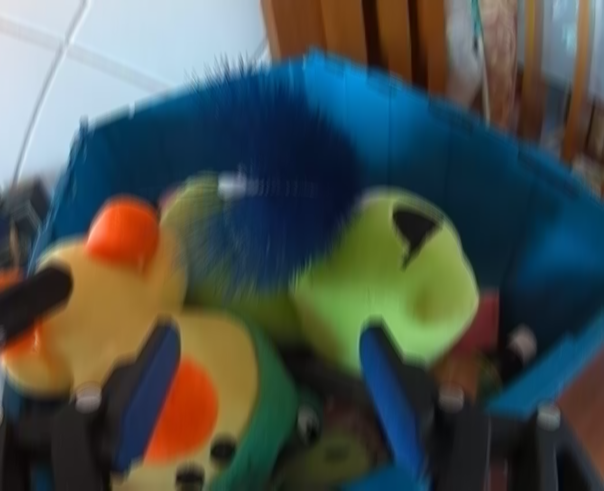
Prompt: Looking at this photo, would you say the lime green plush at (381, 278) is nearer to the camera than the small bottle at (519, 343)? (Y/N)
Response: Y

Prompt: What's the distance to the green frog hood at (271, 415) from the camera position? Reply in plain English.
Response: The green frog hood at (271, 415) lies at roughly 15 cm from the camera.

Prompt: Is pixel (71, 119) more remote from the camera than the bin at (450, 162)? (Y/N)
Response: Y

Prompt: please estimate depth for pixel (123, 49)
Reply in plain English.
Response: From where the picture was taken, pixel (123, 49) is about 60 cm away.

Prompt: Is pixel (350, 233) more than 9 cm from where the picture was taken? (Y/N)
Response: Y

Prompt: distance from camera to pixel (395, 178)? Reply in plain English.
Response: As far as I can tell, pixel (395, 178) is 42 cm from the camera.

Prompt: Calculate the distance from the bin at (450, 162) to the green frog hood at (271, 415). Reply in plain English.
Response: The straight-line distance between the bin at (450, 162) and the green frog hood at (271, 415) is 28 cm.

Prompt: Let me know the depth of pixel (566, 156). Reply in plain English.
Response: As far as I can tell, pixel (566, 156) is 99 cm from the camera.

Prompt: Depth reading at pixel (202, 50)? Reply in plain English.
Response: Relative to the camera, pixel (202, 50) sits at a depth of 69 cm.

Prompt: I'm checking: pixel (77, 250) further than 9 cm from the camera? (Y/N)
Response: Y

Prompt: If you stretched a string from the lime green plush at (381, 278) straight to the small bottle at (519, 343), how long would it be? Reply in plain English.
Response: Taking depth into account, the lime green plush at (381, 278) and the small bottle at (519, 343) are 19 cm apart.

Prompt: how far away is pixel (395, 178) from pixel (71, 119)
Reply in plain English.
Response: A straight line from pixel (71, 119) to pixel (395, 178) would be 68 cm long.

